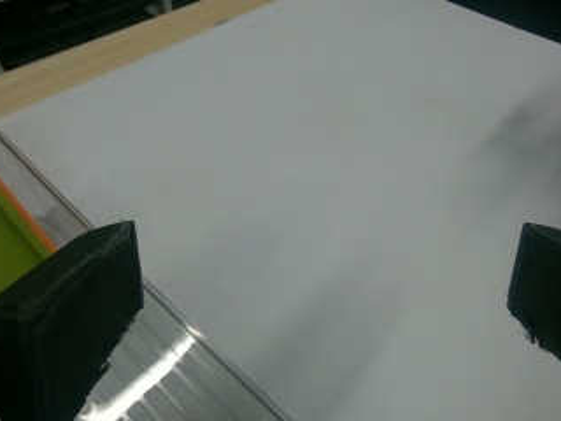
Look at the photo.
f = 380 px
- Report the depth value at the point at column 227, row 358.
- 21 centimeters.
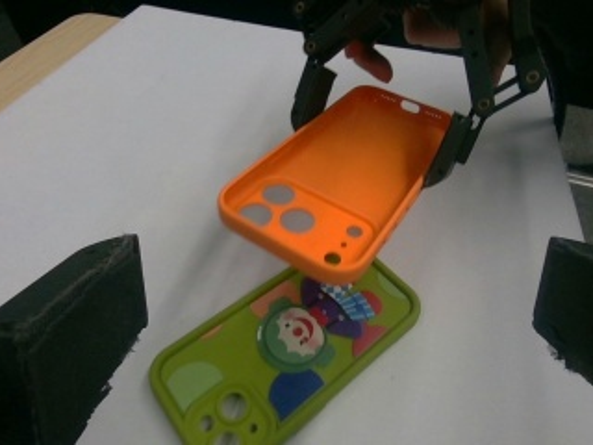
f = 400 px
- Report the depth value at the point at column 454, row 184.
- 33 centimeters.
